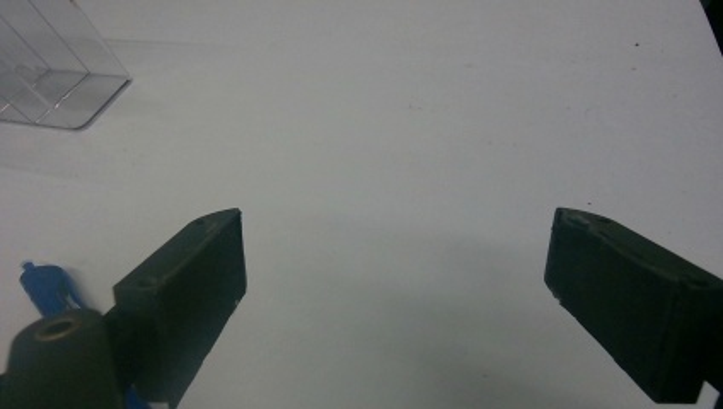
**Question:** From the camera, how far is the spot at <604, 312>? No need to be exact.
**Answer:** 8 centimeters

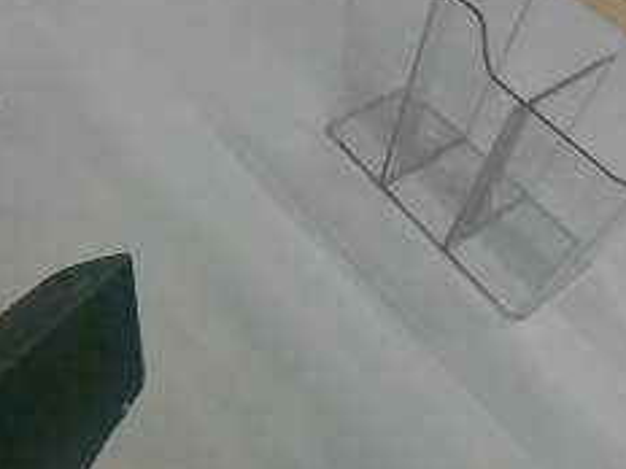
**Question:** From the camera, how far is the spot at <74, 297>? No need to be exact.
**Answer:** 8 centimeters

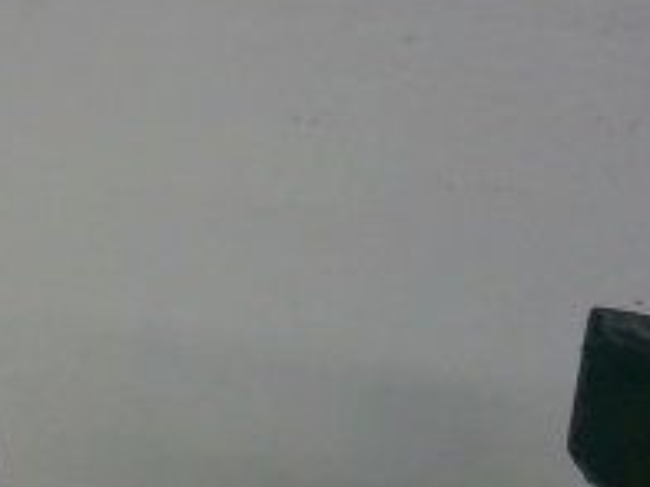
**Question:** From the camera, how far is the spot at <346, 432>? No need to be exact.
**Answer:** 16 centimeters

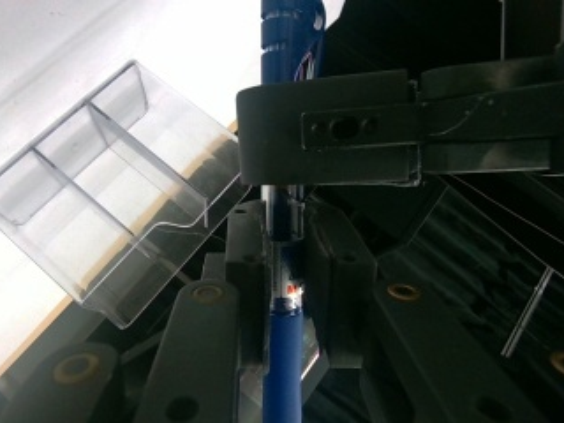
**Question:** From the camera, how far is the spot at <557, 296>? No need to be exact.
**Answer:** 209 centimeters

